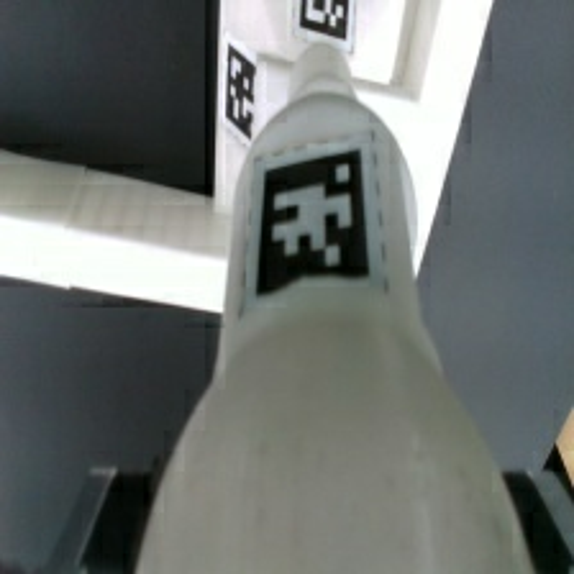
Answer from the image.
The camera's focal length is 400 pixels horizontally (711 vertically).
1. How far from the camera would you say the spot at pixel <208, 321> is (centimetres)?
25.3
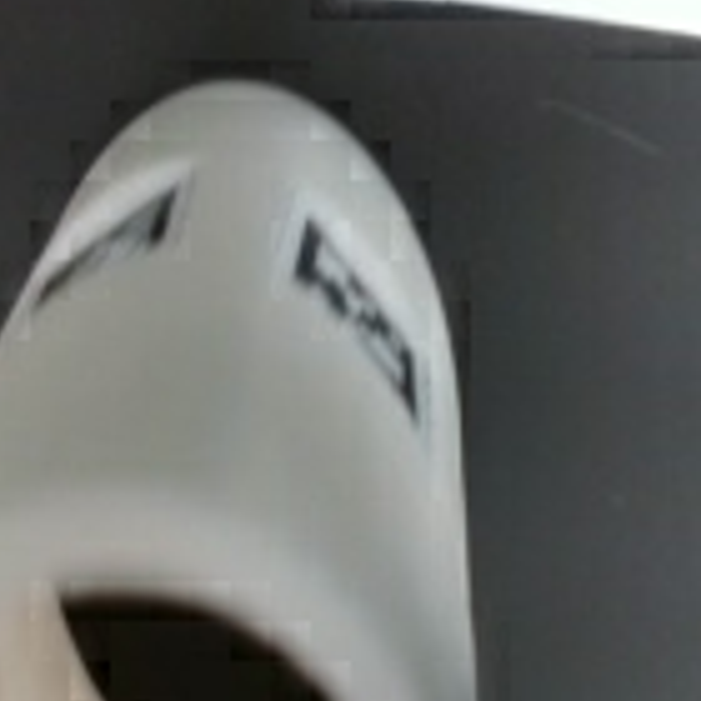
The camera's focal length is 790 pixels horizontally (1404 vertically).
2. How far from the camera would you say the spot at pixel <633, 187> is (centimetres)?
16.0
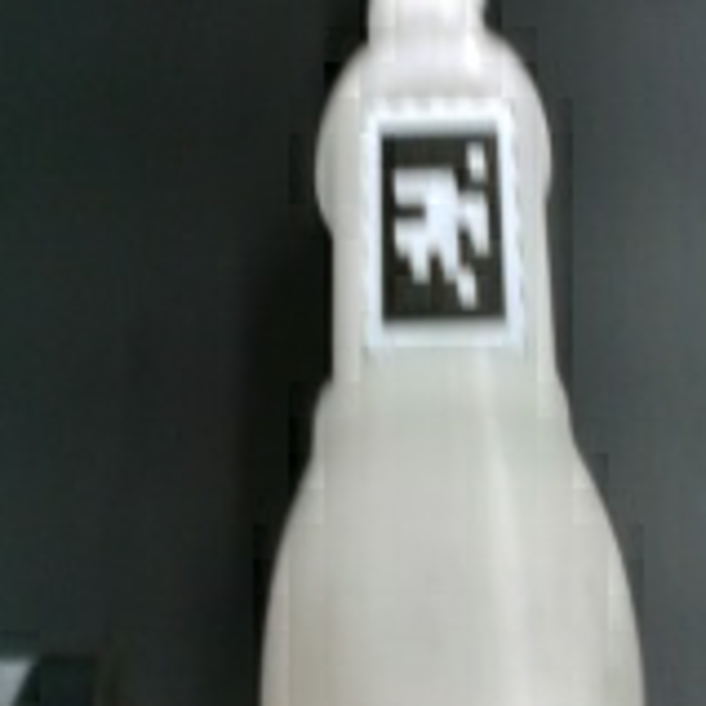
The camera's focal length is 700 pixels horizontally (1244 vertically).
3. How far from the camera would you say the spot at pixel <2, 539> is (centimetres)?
14.8
